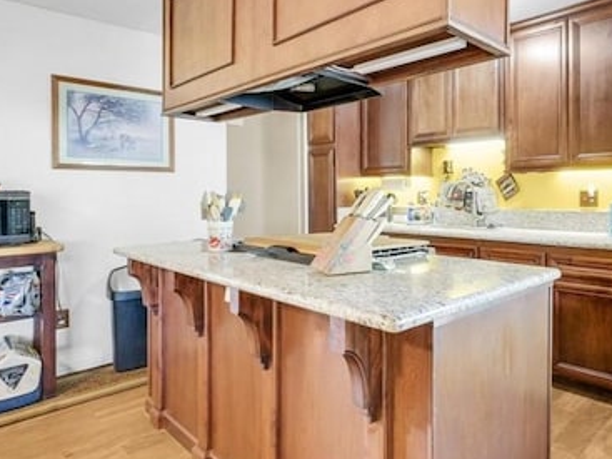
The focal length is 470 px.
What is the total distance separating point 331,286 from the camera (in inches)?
52.5

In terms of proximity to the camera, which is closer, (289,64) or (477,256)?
(289,64)

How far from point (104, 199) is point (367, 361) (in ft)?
9.50

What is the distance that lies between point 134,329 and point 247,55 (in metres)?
2.42

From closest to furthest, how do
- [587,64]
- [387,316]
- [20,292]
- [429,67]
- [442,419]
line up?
[387,316] < [442,419] < [429,67] < [587,64] < [20,292]

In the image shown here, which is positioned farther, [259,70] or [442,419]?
[259,70]

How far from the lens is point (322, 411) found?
5.05ft

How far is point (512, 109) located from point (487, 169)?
0.62 meters

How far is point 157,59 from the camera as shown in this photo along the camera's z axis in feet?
12.3

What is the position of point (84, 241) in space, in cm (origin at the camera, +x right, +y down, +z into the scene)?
(-148, 6, 359)

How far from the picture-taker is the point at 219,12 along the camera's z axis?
1.88 metres

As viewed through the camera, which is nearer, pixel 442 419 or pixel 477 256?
pixel 442 419

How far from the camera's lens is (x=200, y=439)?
224cm

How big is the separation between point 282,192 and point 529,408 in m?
3.58

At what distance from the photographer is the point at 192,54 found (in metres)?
2.09

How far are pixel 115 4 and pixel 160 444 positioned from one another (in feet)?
8.70

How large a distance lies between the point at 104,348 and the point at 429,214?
262cm

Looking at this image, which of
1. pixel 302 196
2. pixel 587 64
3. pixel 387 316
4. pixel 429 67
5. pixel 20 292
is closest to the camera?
pixel 387 316

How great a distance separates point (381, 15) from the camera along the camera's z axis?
1165 mm

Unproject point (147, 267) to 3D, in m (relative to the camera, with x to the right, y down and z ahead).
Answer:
(-0.78, 0.18, 2.62)

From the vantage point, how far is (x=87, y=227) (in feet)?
11.8

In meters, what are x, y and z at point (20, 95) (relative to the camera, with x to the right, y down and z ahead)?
(-1.79, -0.88, 3.34)

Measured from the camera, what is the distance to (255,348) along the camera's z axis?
5.75 feet
